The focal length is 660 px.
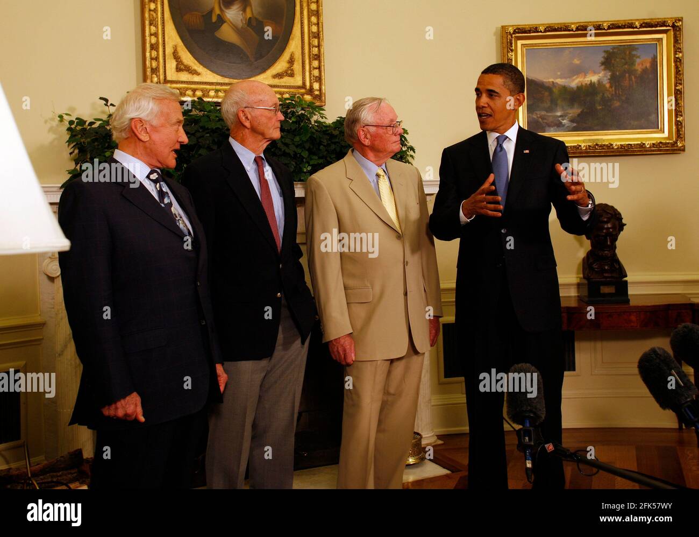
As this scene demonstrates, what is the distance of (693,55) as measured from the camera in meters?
4.68

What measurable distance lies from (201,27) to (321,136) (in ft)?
3.85

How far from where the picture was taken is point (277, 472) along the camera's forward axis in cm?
278

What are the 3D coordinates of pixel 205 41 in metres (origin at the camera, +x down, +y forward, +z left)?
(-1.49, 4.35, 0.95)

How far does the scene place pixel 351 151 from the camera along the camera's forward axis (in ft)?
10.1

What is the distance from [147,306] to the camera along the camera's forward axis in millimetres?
2109

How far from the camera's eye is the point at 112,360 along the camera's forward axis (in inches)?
78.7

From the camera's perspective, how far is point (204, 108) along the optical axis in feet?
12.9

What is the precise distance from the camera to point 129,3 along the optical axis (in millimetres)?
4258

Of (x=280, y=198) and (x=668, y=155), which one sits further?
(x=668, y=155)

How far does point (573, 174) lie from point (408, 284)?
0.83 meters

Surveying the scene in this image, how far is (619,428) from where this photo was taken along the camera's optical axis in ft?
15.6

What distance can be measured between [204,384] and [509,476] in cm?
221

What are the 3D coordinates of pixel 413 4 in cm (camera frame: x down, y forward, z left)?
(-189, 473, -46)

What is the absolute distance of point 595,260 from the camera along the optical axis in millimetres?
4410

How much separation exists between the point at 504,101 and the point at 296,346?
4.45ft

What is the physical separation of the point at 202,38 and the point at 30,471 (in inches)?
111

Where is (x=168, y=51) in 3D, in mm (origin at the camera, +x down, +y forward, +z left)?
(-1394, 4262, 1166)

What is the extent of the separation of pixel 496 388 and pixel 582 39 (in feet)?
10.2
